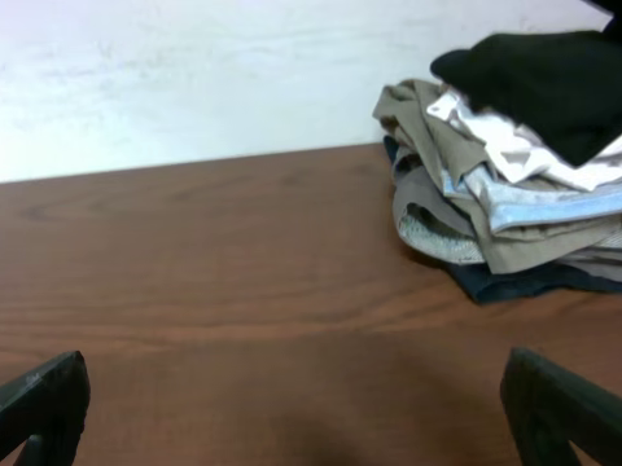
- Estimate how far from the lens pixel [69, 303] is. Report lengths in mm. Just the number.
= 367
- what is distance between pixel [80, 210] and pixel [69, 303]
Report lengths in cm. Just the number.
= 18.4
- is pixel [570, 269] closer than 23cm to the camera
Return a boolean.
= False
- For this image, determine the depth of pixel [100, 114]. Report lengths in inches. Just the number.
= 21.7
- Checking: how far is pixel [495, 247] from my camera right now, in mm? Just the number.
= 310
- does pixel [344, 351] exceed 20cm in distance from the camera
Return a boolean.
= True
